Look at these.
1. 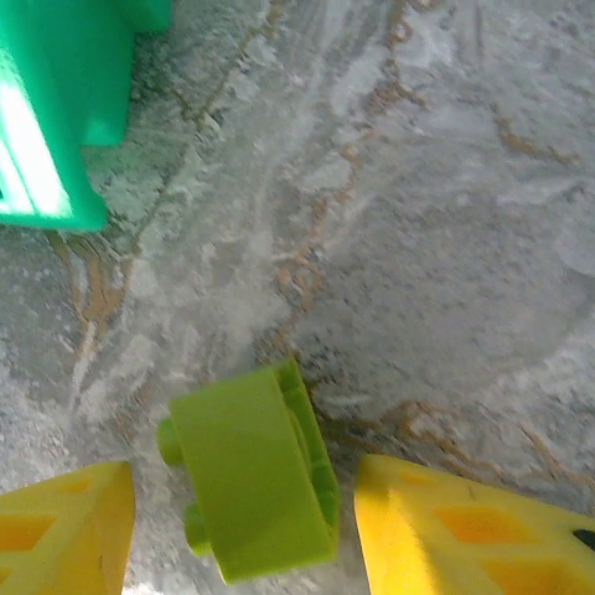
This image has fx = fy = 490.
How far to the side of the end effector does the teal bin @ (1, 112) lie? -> left: 3.7 cm
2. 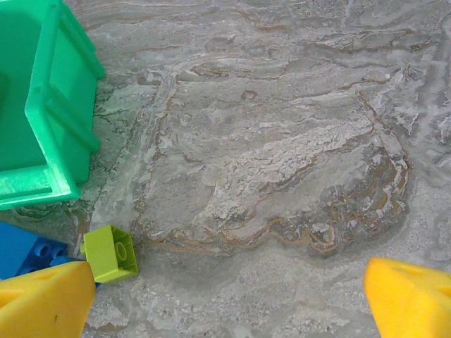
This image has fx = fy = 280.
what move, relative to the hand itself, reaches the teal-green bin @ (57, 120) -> left: 11.8 cm, up: 2.2 cm, forward: 11.7 cm
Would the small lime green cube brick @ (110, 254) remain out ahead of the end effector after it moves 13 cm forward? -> no
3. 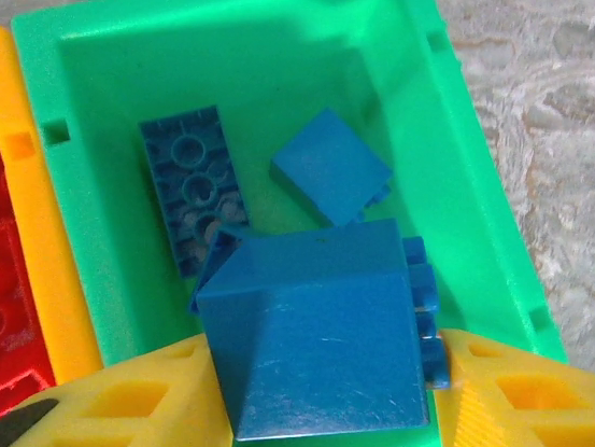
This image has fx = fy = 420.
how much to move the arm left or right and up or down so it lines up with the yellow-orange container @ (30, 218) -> left: 7.8 cm, up: 2.0 cm
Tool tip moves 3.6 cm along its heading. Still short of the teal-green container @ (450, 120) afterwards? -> yes
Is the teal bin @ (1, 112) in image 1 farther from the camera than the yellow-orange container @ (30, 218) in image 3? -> no
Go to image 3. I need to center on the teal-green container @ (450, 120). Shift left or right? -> right
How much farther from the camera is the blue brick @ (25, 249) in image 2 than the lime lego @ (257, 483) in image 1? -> 10.5 cm
